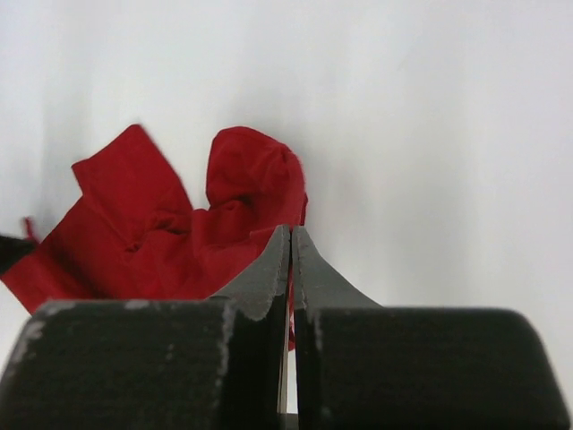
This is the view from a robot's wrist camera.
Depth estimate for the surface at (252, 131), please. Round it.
Approximately 44 cm.
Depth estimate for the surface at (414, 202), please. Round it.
Approximately 39 cm.
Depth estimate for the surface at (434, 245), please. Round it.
Approximately 37 cm.
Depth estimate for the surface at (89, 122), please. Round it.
Approximately 48 cm.
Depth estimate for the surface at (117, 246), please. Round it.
Approximately 44 cm.
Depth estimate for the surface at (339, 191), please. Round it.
Approximately 40 cm.
